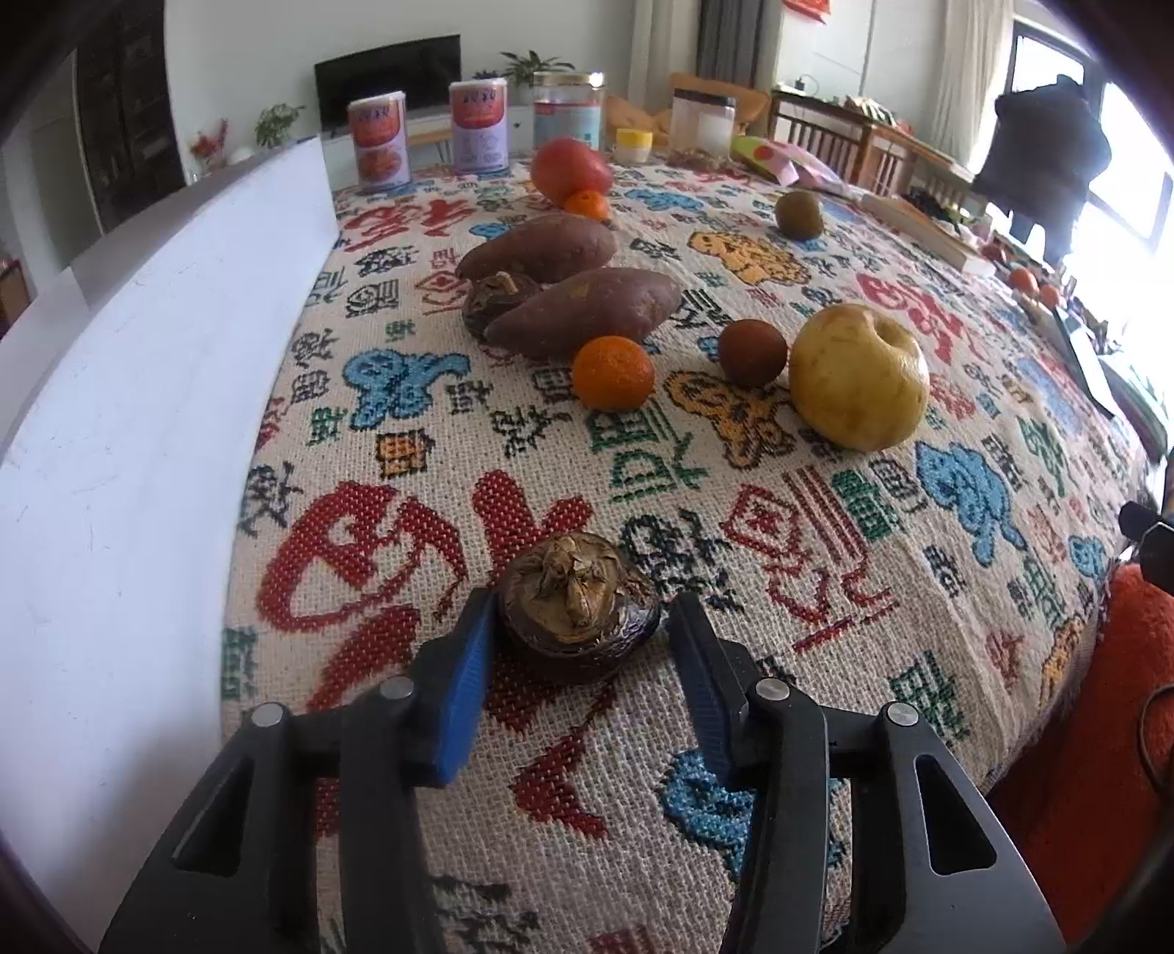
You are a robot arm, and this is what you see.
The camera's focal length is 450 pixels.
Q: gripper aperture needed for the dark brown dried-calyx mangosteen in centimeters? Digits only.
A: 3.7
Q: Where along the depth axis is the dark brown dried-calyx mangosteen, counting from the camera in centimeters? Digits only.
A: 10.3
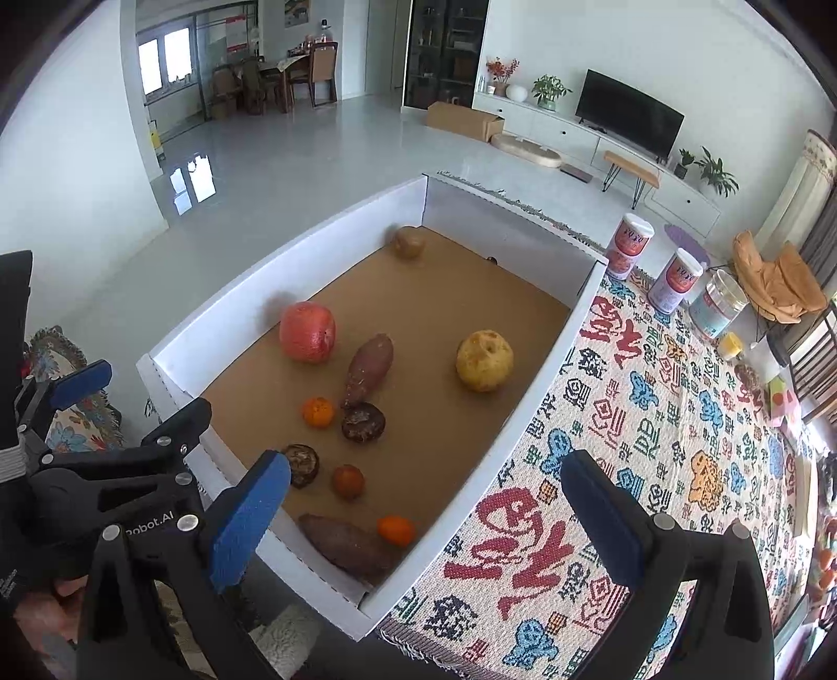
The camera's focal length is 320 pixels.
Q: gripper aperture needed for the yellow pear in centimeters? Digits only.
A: 6.7
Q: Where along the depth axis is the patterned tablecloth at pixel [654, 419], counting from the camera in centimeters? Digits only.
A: 36.2
